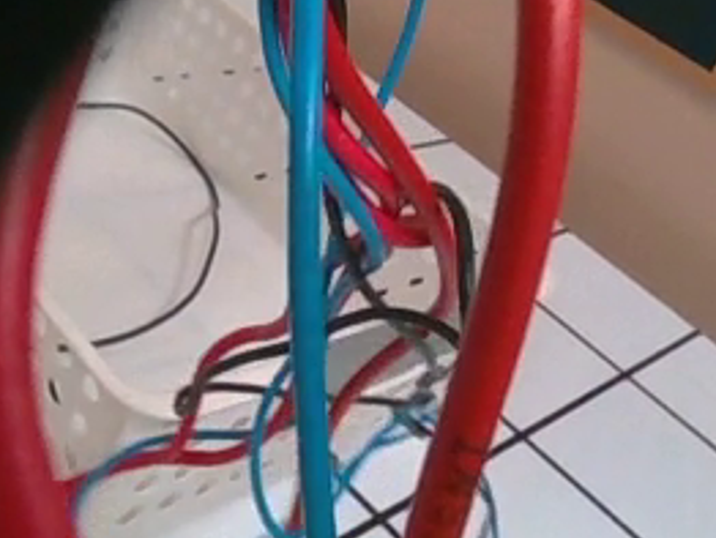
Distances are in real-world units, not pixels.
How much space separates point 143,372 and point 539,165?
37.2cm

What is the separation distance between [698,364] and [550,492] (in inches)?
6.86

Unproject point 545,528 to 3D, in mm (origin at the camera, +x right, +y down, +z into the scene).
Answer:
(75, 104, 434)

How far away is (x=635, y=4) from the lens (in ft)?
2.225

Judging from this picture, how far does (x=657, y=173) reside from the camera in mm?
689

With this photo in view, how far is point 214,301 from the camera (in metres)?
0.470

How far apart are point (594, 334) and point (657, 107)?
185 mm

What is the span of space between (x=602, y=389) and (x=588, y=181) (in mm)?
221

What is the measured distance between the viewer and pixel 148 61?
574 mm

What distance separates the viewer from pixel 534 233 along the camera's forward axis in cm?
6.1

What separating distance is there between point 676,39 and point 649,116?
1.96 inches

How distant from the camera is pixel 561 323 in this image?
22.45 inches

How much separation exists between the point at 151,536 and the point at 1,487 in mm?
327

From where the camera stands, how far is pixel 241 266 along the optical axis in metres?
0.497

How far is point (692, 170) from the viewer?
2.215ft

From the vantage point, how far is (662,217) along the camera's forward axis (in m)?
0.691

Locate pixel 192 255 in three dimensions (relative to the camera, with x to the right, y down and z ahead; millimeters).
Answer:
(-75, -6, 492)

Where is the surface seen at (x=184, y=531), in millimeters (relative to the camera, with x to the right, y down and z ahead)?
(-59, 89, 365)
